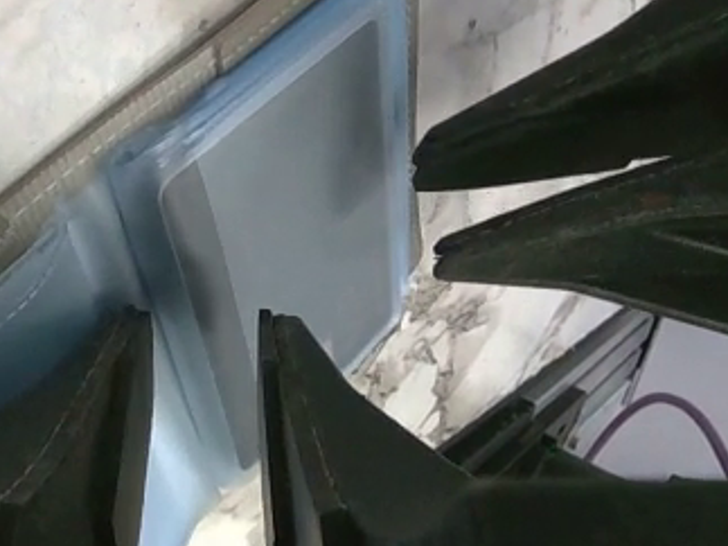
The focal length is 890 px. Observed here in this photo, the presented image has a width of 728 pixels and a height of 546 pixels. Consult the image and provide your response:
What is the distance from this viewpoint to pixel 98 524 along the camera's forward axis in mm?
101

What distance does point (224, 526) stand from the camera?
221mm

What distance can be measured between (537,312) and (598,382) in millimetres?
242

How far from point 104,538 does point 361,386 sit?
0.533 ft

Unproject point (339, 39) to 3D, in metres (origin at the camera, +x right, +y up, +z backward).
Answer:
(-0.005, 0.044, -0.166)

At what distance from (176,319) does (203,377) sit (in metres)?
0.017

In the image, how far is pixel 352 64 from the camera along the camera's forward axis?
0.173 meters

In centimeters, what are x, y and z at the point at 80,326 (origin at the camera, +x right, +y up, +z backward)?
(-4.5, -0.8, -13.6)

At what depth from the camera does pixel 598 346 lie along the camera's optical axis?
0.597m

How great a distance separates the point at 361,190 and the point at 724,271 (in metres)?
0.074

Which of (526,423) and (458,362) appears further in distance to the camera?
(526,423)

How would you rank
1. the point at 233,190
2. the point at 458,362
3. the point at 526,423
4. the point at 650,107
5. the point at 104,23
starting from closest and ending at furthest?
1. the point at 104,23
2. the point at 233,190
3. the point at 650,107
4. the point at 458,362
5. the point at 526,423

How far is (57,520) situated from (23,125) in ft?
0.192

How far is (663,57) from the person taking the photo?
6.38 inches

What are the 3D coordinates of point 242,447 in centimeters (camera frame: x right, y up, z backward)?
(-2.6, -3.7, -18.8)

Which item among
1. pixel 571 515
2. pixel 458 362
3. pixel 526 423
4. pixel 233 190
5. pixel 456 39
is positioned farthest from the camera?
pixel 526 423

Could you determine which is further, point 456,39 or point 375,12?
point 456,39

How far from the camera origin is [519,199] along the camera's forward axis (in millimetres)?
328

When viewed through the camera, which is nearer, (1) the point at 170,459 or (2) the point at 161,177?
(2) the point at 161,177

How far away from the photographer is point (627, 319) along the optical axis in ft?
2.209

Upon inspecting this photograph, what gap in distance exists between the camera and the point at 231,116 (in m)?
0.147

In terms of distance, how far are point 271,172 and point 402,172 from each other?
0.179 feet

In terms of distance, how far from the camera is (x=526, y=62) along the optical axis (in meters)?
0.276
